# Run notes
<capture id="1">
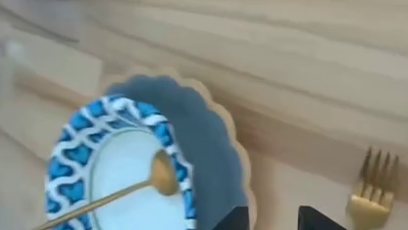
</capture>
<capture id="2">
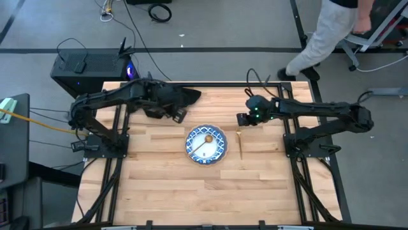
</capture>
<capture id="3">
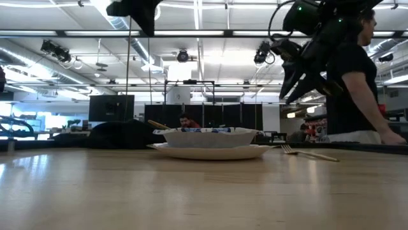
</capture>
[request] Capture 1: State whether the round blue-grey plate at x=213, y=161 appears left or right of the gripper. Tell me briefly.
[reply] Going by the photo, left.
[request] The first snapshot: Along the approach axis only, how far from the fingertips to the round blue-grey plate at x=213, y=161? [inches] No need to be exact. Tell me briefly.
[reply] About 6 in, forward only.
